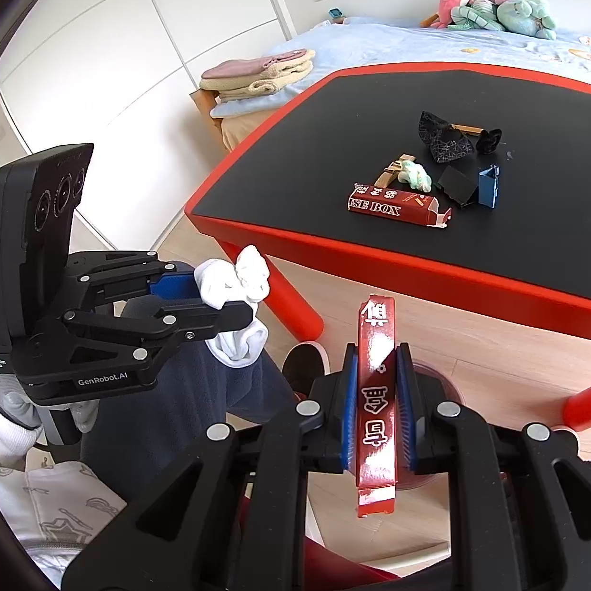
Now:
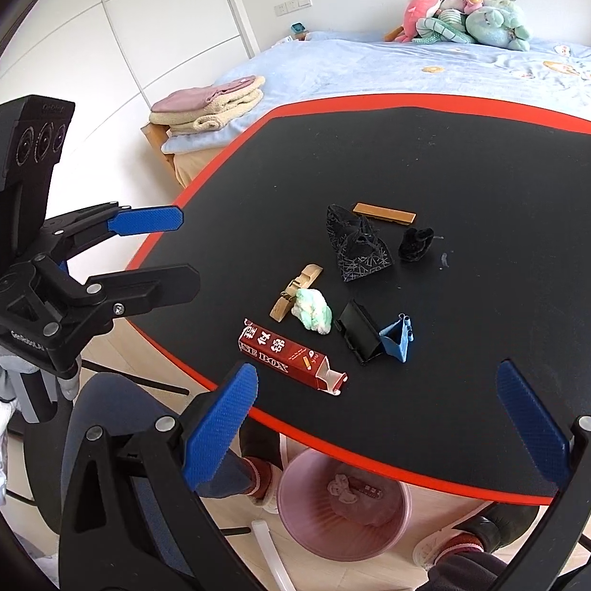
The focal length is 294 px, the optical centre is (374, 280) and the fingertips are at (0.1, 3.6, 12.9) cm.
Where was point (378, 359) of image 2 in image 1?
[472, 206]
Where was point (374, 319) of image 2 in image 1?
[469, 177]
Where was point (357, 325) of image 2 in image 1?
[455, 182]
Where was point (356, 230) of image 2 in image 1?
[446, 125]
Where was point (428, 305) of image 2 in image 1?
[503, 181]
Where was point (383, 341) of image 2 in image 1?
[480, 184]
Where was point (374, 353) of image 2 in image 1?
[470, 199]
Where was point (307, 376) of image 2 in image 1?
[418, 213]
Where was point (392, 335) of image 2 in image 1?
[490, 175]
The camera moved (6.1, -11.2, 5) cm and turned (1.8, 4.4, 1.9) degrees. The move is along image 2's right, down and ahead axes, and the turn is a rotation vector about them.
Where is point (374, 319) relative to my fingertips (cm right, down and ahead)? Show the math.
Match in image 1: (469, 177)
Lens distortion: small
With the camera's turn undone = (469, 177) rotated by (-1.8, -4.4, -1.9) degrees = (441, 187)
Parallax in y = 187 - 319 = -132 px
Pixels from centre = 187 - 280 = -93 px
Depth = (focal length * move down - pixels from centre * move ahead) / parallax = (294 * (-11.2) - (-93) * 5) / (-132) = (-3292.8 - (-465)) / (-132) = -2827.8 / (-132) = 21.4 cm
Right of the camera = (x - centre x) * depth / focal length = (374 - 374) * 21.4 / 294 = 0.0 cm
Down from the camera = (y - centre y) * depth / focal length = (319 - 280) * 21.4 / 294 = 2.8 cm
From the fingertips = (right, down, depth) - fingertips = (0.0, 2.8, 21.4) - (0.1, 3.6, 12.9) = (-0.1, -0.8, 8.5) cm
Is that point where the fingertips would close? no
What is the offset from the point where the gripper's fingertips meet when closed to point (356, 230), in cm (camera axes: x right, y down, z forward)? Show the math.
Match in image 1: (446, 125)
Lens distortion: too large to triangulate
Depth ≈ 22.3 cm
Right of the camera = (x - centre x) * depth / focal length = (356 - 374) * 22.3 / 294 = -1.4 cm
Down from the camera = (y - centre y) * depth / focal length = (230 - 280) * 22.3 / 294 = -3.8 cm
From the fingertips = (right, down, depth) - fingertips = (-1.4, -3.8, 22.3) - (0.1, 3.6, 12.9) = (-1.5, -7.4, 9.4) cm
Is that point where the fingertips would close? no
